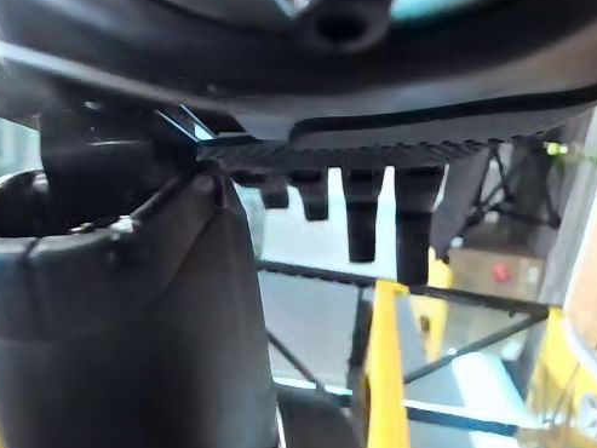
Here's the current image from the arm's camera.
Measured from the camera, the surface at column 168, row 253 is 5.8 centimetres away.
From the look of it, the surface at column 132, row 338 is 5.6 centimetres from the camera.
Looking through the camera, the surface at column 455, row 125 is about 6.7 centimetres away.
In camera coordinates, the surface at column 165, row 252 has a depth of 5.8 centimetres.
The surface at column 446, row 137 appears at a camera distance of 7.1 centimetres.
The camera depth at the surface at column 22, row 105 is 7.1 centimetres.
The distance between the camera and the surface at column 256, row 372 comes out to 7.5 centimetres.
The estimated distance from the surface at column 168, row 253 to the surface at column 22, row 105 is 4.5 centimetres.
